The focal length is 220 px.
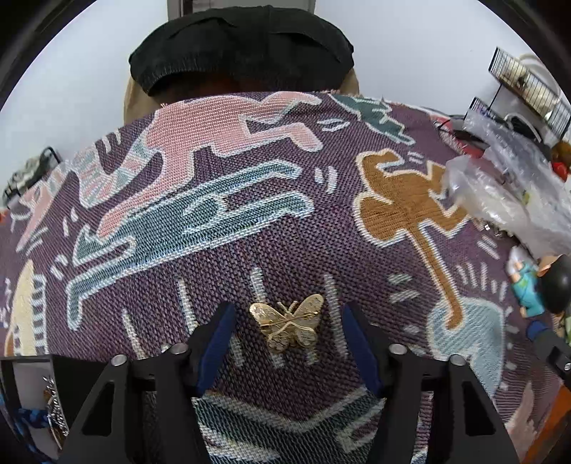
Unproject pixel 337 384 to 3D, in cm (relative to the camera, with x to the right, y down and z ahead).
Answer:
(2.9, 7.8, 10.7)

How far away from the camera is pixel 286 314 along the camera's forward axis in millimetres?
121

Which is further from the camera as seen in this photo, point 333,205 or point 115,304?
point 333,205

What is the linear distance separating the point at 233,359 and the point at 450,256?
18.7 centimetres

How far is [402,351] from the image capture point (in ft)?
0.236

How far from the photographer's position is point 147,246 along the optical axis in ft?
0.449

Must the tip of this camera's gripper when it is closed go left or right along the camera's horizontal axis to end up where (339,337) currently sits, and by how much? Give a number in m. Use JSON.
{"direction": "right", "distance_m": 0.031}

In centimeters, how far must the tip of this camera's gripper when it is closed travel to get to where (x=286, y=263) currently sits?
2.7

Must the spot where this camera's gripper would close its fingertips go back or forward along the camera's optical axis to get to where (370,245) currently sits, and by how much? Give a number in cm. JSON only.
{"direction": "forward", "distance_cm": 2.2}

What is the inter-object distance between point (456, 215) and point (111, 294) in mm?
316

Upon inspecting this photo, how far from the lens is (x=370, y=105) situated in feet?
0.833

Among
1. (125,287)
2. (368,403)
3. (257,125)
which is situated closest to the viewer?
(368,403)

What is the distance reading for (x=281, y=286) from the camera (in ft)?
0.438

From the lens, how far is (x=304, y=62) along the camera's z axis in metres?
0.306

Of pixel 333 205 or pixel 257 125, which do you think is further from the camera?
pixel 257 125

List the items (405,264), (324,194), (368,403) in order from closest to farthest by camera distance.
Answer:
(368,403)
(405,264)
(324,194)

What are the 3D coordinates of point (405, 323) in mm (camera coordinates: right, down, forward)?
(79, 50, 126)

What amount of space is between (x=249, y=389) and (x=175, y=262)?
9.3 centimetres

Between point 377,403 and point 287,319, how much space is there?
79 millimetres

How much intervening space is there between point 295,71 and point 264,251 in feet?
1.230

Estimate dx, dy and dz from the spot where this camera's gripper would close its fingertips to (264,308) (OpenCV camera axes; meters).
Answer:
(-0.013, 0.000, -0.007)

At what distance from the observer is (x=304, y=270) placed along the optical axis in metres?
0.139

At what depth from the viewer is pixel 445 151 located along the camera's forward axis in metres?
0.245

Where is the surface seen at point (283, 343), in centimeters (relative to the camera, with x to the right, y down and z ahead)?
(-0.2, 5.3, 11.6)

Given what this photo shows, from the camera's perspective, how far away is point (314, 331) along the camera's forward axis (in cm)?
11.9

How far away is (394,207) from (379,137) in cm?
11.2

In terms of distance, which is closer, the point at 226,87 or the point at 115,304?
the point at 115,304
